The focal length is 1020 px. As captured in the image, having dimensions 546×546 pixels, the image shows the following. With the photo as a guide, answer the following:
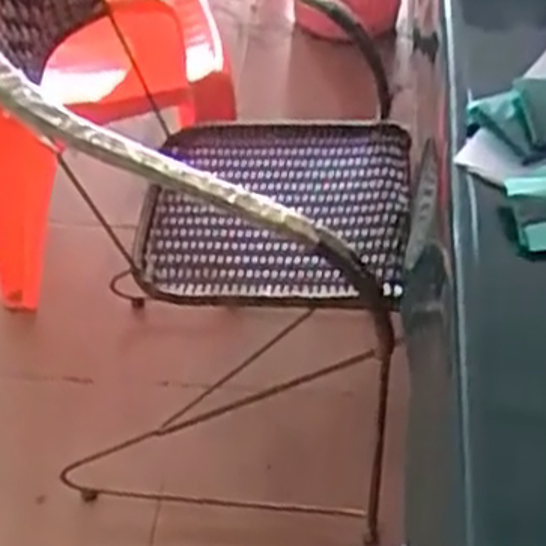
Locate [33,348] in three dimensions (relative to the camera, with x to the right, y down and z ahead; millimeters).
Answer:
(-425, 134, 1846)

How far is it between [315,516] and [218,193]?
0.60 m

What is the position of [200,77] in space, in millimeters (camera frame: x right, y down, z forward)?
(-116, -316, 1662)

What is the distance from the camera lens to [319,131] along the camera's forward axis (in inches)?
60.18

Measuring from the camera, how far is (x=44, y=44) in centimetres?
128.6

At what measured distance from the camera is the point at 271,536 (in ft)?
4.86

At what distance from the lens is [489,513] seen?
62.4 cm

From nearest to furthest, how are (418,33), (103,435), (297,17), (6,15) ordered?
1. (6,15)
2. (418,33)
3. (103,435)
4. (297,17)

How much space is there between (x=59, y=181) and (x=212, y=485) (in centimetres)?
63.8

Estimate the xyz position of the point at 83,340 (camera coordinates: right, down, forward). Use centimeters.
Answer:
(-33.5, 12.0, 183.2)

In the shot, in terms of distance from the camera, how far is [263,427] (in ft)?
5.07

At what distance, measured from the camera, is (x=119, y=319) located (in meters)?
1.85

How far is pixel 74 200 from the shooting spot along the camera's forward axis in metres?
1.86

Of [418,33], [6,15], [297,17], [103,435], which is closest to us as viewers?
[6,15]

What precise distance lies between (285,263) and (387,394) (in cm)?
21.4

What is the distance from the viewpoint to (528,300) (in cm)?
94.4

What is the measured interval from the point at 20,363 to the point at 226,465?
1.640ft

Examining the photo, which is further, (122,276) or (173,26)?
(122,276)

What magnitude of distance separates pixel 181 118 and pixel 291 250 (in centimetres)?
42.2

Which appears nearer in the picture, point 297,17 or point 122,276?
point 122,276

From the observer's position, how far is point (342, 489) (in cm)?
147.5

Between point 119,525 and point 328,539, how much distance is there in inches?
12.52

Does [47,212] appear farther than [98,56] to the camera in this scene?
Yes
